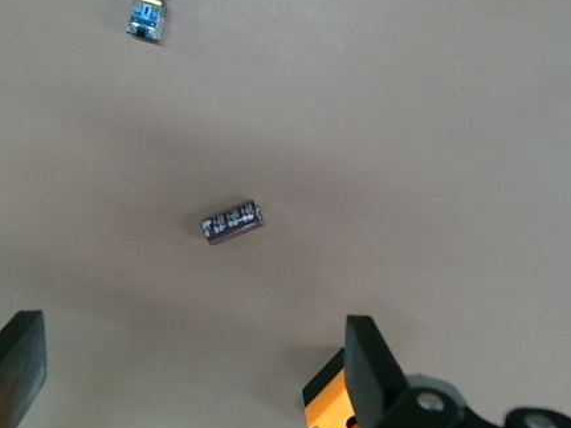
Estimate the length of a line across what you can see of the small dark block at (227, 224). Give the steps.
Physical size ≈ 6.5 cm
Opposite edges: (204, 234), (260, 211)
Size in the image = √((260 − 204)² + (234 − 211)²) = 61 px
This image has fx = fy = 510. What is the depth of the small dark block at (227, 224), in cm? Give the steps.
Distance from the camera = focal length × physical size / size in the image = 510 × 6.5 / 61 = 54.3 cm
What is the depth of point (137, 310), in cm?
59.5
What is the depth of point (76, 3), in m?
0.532
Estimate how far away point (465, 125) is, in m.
0.552
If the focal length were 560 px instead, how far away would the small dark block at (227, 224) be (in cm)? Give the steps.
Distance from the camera = focal length × physical size / size in the image = 560 × 6.5 / 61 = 59.7 cm
